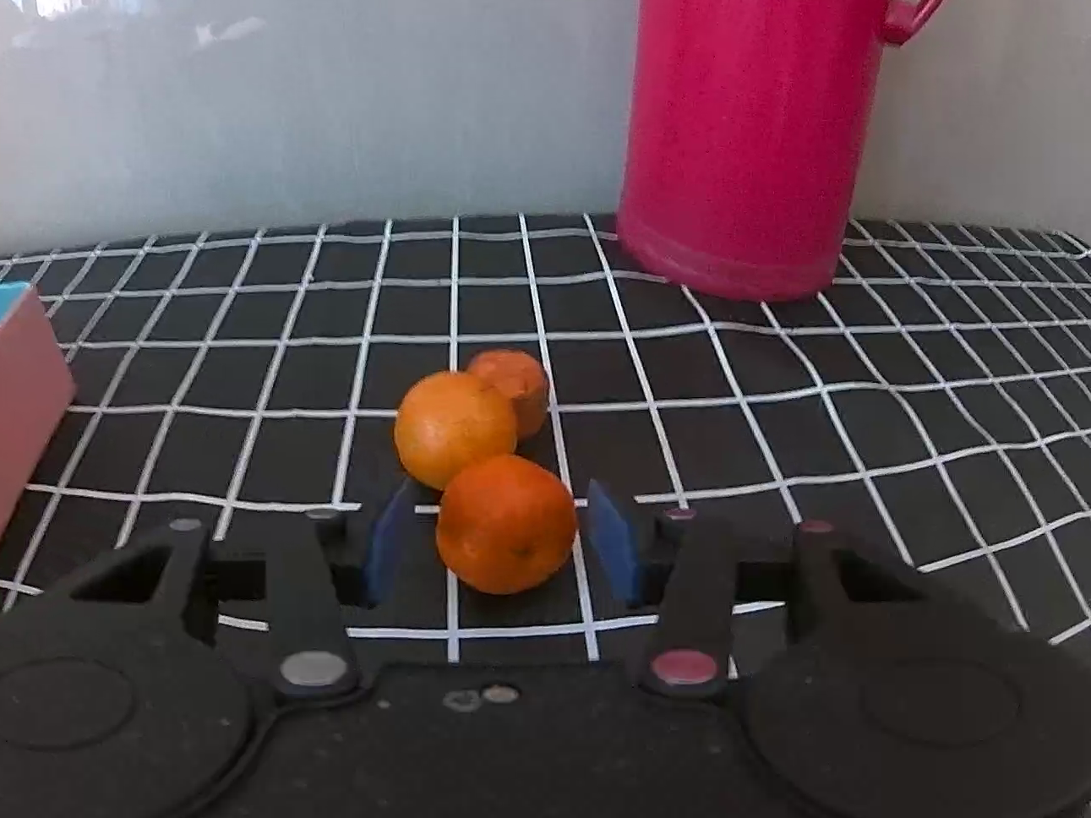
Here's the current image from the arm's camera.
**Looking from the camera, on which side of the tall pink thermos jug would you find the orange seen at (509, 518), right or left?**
left

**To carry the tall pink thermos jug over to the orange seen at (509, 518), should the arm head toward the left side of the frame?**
yes

